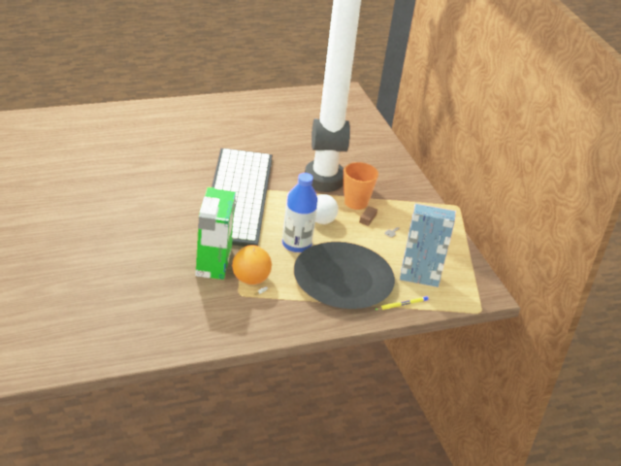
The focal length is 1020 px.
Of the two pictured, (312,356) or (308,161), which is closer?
(308,161)

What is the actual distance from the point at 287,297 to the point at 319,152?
43.1cm

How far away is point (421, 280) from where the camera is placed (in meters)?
2.23

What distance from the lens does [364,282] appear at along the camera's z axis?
7.264 feet

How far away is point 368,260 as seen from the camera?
89.08 inches

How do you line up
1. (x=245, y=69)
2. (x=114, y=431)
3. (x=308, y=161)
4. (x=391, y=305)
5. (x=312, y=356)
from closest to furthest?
(x=391, y=305), (x=308, y=161), (x=114, y=431), (x=312, y=356), (x=245, y=69)

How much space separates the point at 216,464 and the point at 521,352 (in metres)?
0.93

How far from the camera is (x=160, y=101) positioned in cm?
270.4

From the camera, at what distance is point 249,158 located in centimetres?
250.9

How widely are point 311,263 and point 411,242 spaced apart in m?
0.23

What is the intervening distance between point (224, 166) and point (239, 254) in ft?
1.29

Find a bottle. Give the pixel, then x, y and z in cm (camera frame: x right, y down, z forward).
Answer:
[300,216], at (-2.2, -3.7, 221.0)

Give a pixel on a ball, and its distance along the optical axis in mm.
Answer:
[326, 210], 2320 mm

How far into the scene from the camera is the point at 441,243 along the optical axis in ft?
7.09

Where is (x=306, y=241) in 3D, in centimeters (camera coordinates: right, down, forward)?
(-1.0, 1.8, 225.9)

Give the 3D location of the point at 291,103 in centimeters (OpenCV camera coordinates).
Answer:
(-5.1, -35.0, 277.0)

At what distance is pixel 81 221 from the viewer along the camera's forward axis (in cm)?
227.5

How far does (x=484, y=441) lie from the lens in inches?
108.62

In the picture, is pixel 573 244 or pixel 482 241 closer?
pixel 573 244
